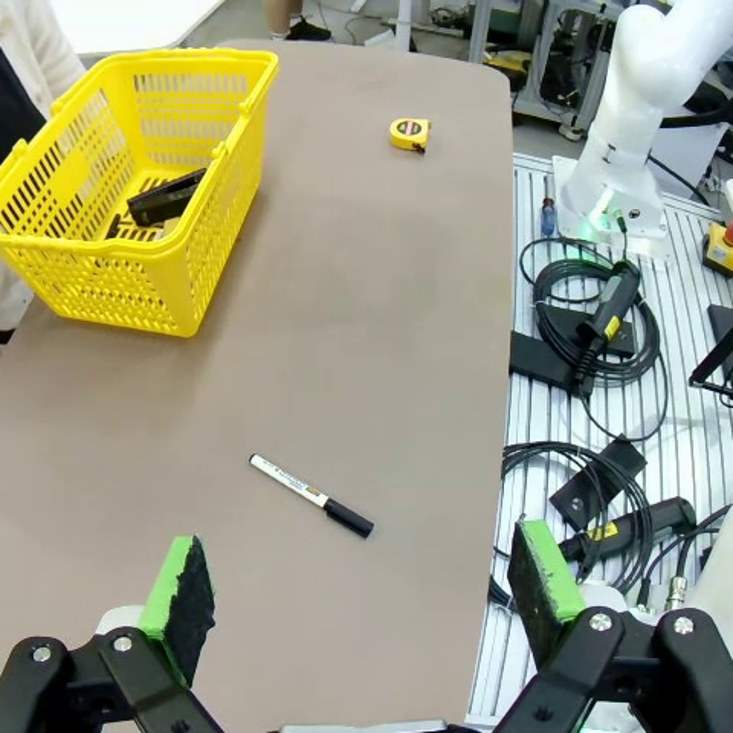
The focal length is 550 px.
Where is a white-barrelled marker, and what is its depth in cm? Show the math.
Position in the image: (344, 515)
Opposite edges: (251, 459), (370, 531)
Span in the image = √((370 − 251)² + (531 − 459)²) = 139 px
True span ≈ 13.5 cm
Distance = focal length × true span / span in the image = 550 × 13.5 / 139 = 53.4 cm
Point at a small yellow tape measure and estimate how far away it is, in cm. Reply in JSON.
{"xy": [408, 133], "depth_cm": 78.1}
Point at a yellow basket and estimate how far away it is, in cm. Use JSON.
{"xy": [150, 118], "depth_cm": 68.4}
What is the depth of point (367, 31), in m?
2.810
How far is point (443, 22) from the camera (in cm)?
285.9
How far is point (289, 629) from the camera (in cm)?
45.5
